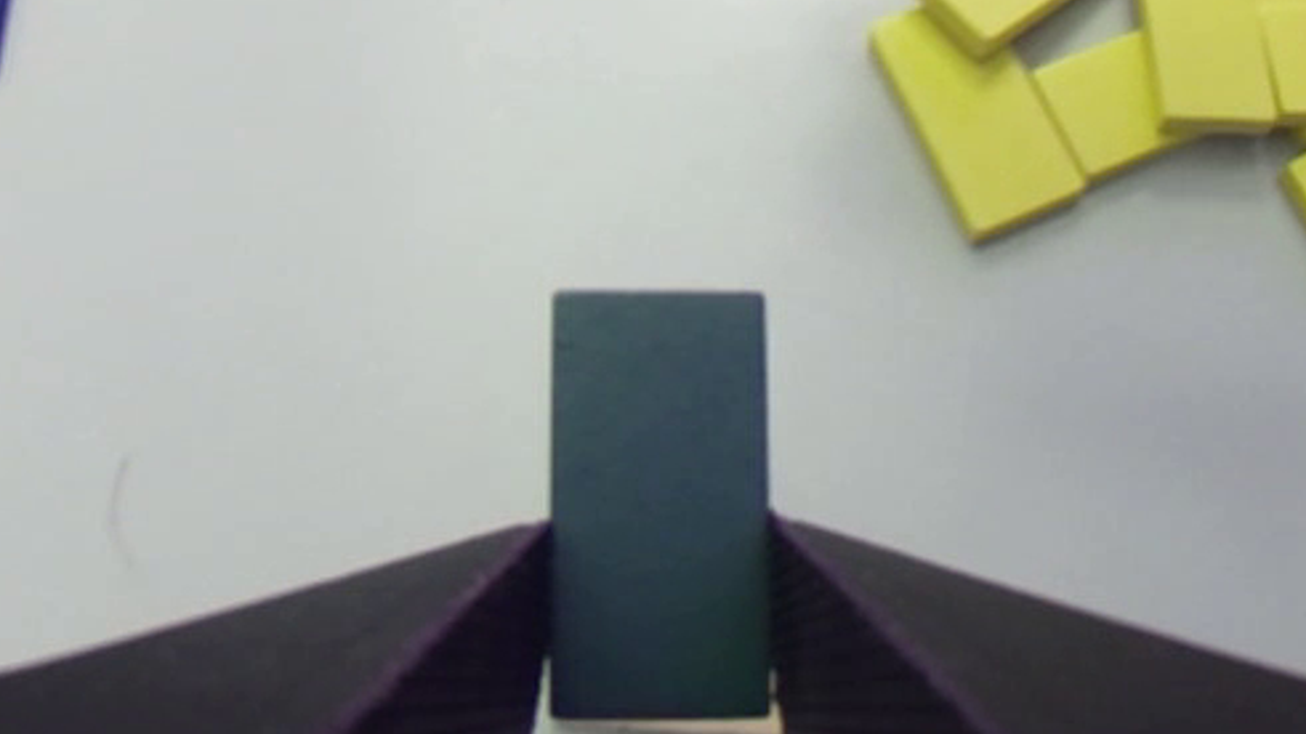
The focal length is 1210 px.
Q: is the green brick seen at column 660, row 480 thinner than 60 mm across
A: Yes
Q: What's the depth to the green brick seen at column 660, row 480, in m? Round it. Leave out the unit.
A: 0.14
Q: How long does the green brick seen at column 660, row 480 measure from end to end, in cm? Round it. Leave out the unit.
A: 5
